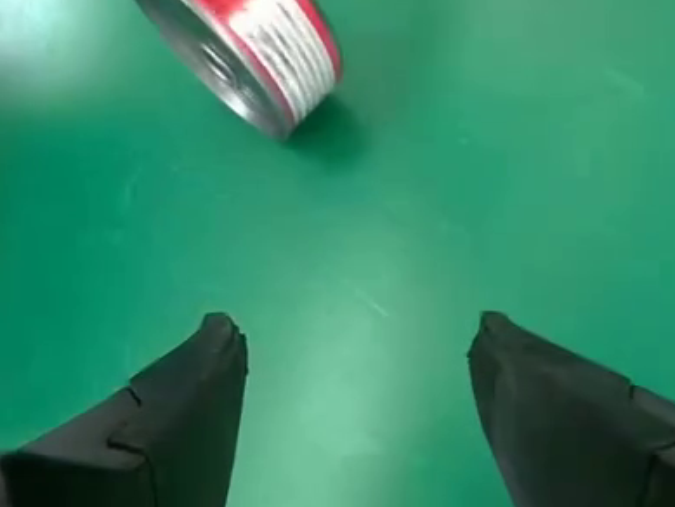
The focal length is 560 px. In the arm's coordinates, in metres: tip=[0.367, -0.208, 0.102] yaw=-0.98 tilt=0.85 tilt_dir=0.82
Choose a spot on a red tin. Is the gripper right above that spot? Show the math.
Red tin: pixel (238, 23)
Where the gripper would land: (401, 421)
Gap right in the image ≈ -0.034 m
Gap up in the image ≈ 0.109 m
Image right, in the arm's axes = (cos(yaw), sin(yaw)) = (cos(-0.98), sin(-0.98)) = (0.557, -0.830)
Image up, in the arm's axes = (-sin(yaw), cos(yaw)) = (0.830, 0.557)
Move = gap right × image right + gap up × image up = -0.034 × (0.557, -0.830) + 0.109 × (0.830, 0.557) = (0.072, 0.089) m
New position = tip + move = (0.367, -0.208) + (0.072, 0.089) = (0.439, -0.119) m
Distance to move = √(0.072² + 0.089²) = 0.114 m
Lined up (within 0.02 m)? 0.114 ≥ 0.02, so no
